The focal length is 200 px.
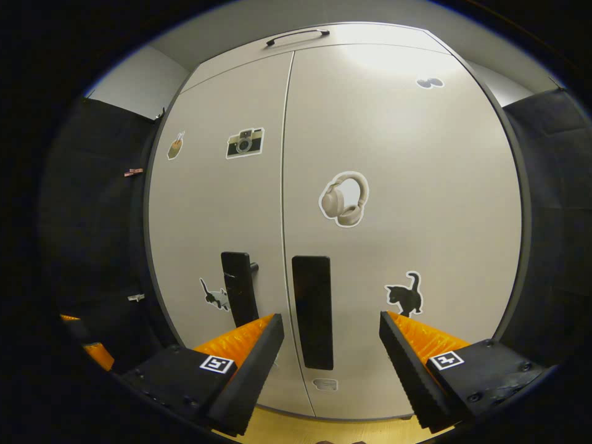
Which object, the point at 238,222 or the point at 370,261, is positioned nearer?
the point at 370,261

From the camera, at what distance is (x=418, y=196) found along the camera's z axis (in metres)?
0.147

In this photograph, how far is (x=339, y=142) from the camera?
0.170 meters

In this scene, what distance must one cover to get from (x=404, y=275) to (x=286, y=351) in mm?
172

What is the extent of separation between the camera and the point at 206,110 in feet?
0.761

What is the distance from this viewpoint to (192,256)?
0.231 meters

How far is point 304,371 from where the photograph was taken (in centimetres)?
18.5

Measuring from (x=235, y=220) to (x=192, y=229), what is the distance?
7.4cm

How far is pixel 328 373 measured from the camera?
6.88 inches

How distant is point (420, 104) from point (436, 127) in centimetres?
3.7

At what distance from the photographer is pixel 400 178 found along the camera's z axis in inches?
5.99

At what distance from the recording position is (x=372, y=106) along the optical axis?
0.522 ft

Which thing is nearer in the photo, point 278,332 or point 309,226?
point 278,332

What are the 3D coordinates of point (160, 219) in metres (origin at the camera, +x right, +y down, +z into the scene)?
(-0.215, -0.005, 0.256)

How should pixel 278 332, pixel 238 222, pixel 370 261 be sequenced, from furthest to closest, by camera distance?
1. pixel 238 222
2. pixel 370 261
3. pixel 278 332

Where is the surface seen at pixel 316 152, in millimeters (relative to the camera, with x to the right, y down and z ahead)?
(18, -76, 177)

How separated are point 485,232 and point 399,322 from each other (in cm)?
13.2

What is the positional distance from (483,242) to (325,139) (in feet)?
0.641

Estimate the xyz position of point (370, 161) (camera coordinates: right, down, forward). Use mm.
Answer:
(66, -63, 161)

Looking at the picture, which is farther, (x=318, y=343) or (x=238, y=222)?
(x=238, y=222)

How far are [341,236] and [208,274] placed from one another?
0.560 ft

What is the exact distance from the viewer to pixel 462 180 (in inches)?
5.18

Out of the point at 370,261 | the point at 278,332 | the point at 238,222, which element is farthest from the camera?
the point at 238,222
